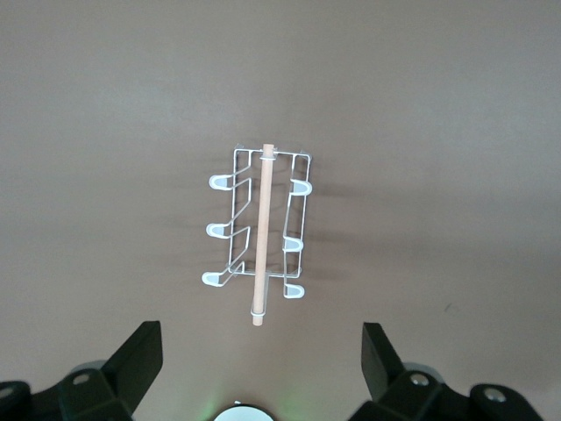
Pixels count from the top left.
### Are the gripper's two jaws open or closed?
Open

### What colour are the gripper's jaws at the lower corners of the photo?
The gripper's jaws are black.

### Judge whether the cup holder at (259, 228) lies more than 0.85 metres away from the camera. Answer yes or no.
no

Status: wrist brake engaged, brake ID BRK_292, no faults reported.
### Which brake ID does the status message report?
BRK_292

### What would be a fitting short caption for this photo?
Wire rack with a wooden rod

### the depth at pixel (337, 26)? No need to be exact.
0.56 metres

